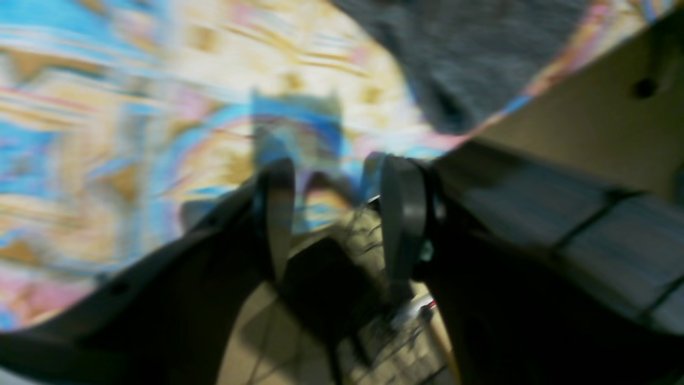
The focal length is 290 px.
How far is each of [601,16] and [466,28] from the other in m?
0.075

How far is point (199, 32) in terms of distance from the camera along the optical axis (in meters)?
0.105

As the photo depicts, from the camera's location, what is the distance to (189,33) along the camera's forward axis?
0.343ft

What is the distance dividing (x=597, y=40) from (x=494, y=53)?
61 mm

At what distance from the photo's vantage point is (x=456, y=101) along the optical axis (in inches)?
5.53

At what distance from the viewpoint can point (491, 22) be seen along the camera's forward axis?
0.426ft

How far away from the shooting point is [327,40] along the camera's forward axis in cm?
11.6

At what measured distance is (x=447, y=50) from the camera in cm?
13.0

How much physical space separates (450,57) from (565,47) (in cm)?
6.4

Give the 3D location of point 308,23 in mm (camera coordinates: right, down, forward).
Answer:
(-15, -66, 112)

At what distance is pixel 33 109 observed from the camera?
0.336ft

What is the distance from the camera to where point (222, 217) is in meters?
0.080

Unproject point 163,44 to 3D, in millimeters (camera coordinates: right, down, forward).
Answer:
(-67, -55, 104)

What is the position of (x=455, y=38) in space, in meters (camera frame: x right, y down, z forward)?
(0.048, -0.070, 0.129)

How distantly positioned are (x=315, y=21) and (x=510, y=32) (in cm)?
9.1

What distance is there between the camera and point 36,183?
112 mm
